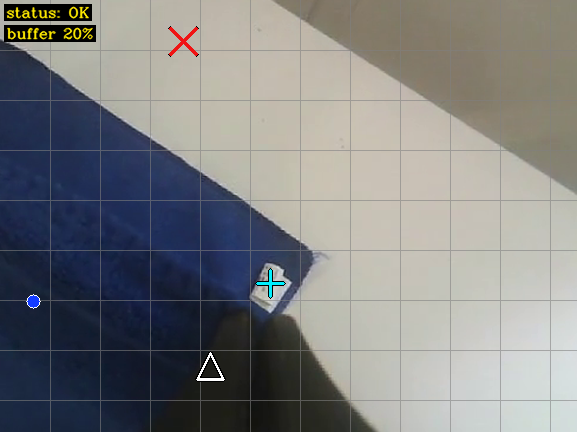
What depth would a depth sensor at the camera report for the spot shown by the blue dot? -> Looks like 30.8 cm.
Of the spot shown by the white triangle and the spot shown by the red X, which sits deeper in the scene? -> The spot shown by the red X.
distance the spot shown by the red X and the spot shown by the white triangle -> Roughly 39.6 cm.
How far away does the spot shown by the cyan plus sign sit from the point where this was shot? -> The depth is 36.5 cm.
